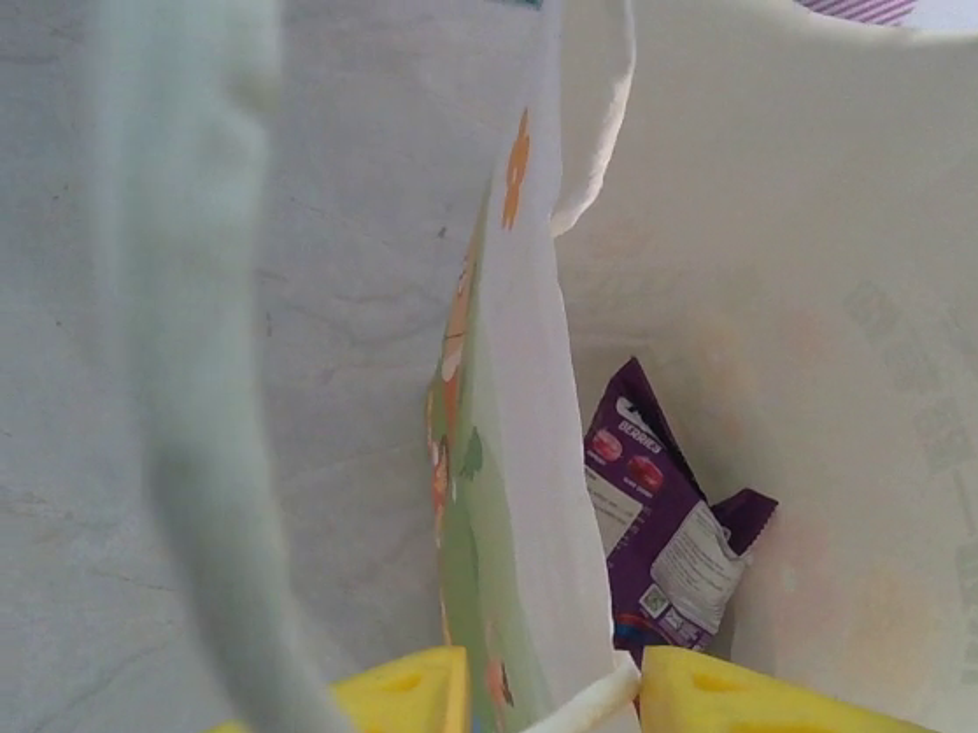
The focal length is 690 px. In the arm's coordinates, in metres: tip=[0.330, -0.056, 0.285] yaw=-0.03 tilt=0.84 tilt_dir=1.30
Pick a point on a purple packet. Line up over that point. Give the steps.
Purple packet: at (675, 551)
Where the gripper would land: (556, 683)
Offset right in the picture ~ 0.109 m
Offset up in the picture ~ 0.056 m
Picture right, in the arm's axes = (cos(yaw), sin(yaw)) = (cos(-0.03), sin(-0.03)) = (1.000, -0.030)
Picture up, in the arm's axes = (-sin(yaw), cos(yaw)) = (0.030, 1.000)
Move = offset right * picture right + offset up * picture up = 0.109 * (1.000, -0.030) + 0.056 * (0.030, 1.000) = (0.111, 0.053) m
New position = tip + move = (0.330, -0.056) + (0.111, 0.053) = (0.441, -0.003) m
Distance to move = sqrt(0.111**2 + 0.053**2) = 0.123 m
Lined up before the move (within 0.02 m)? 0.123 >= 0.02, so no
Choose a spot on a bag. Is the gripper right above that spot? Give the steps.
Bag: at (847, 244)
Where the gripper would land: (556, 683)
Offset right in the picture ~ 0.120 m
Offset up in the picture ~ 0.137 m
Picture right, in the arm's axes = (cos(yaw), sin(yaw)) = (cos(-0.03), sin(-0.03)) = (1.000, -0.030)
Picture up, in the arm's axes = (-sin(yaw), cos(yaw)) = (0.030, 1.000)
Move = offset right * picture right + offset up * picture up = 0.120 * (1.000, -0.030) + 0.137 * (0.030, 1.000) = (0.124, 0.133) m
New position = tip + move = (0.330, -0.056) + (0.124, 0.133) = (0.454, 0.077) m
Distance to move = sqrt(0.124**2 + 0.133**2) = 0.182 m
Lined up (within 0.02 m)? 0.182 >= 0.02, so no
